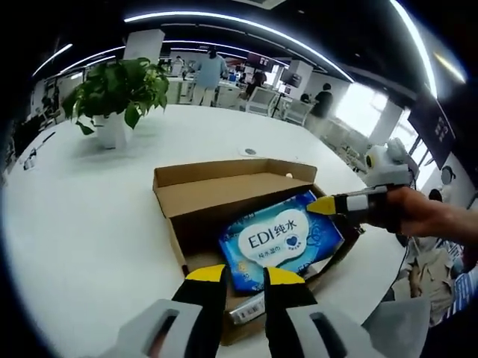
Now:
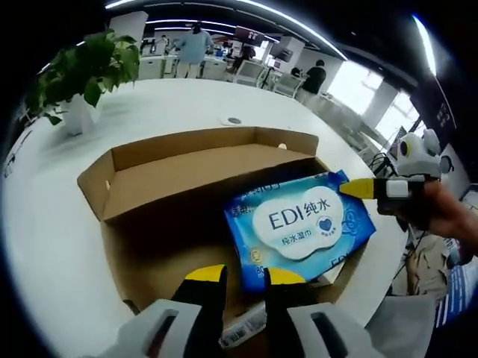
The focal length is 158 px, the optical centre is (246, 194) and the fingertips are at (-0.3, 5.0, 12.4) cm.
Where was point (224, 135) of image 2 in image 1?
[242, 165]
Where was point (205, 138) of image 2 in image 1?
[227, 167]
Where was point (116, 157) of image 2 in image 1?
[159, 176]
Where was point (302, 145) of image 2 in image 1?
[303, 174]
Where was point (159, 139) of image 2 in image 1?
[192, 166]
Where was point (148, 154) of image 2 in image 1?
[184, 176]
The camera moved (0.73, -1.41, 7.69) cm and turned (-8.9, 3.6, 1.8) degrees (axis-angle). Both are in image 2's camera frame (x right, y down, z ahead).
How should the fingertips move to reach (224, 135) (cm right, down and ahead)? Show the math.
In image 1: (242, 165)
Lens distortion: small
Without the rotation = (242, 165) rotated by (8.9, -3.6, -1.8) degrees = (230, 139)
Disparity in x = 230 - 224 = 6 px, too small to triangulate
Depth by eye ≈ 28.6 cm
Right of the camera ≈ -4.2 cm
Down from the camera ≈ -11.4 cm
Offset = (right, down, depth) - fingertips = (-4.2, -11.4, 28.6) - (-0.3, 5.0, 12.4) = (-3.9, -16.4, 16.2) cm
Between the fingers? no
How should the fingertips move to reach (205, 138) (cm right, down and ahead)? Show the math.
In image 1: (227, 167)
Lens distortion: too large to triangulate
Depth by eye ≈ 26.4 cm
Right of the camera ≈ -7.4 cm
Down from the camera ≈ -10.1 cm
Offset = (right, down, depth) - fingertips = (-7.4, -10.1, 26.4) - (-0.3, 5.0, 12.4) = (-7.1, -15.1, 14.0) cm
Between the fingers? no
